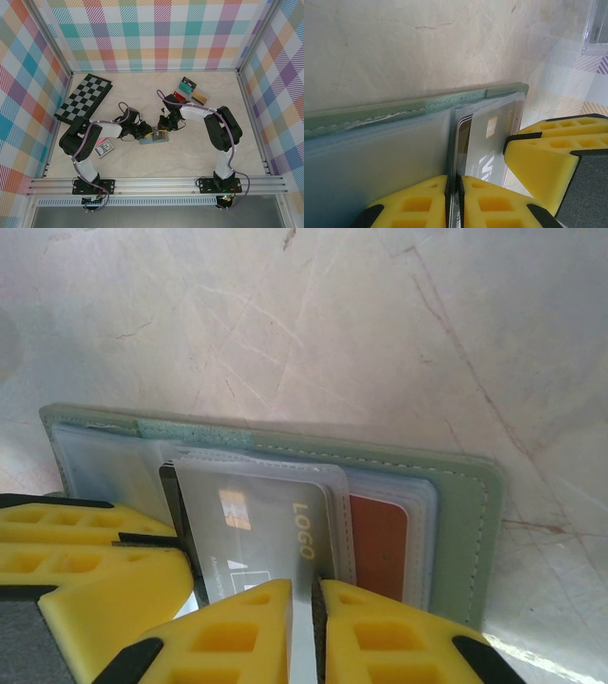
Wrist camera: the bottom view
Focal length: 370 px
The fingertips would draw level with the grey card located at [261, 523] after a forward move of 1 centimetre.
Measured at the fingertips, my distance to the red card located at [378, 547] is 2 centimetres.
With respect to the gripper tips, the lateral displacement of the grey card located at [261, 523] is 1 centimetre left.
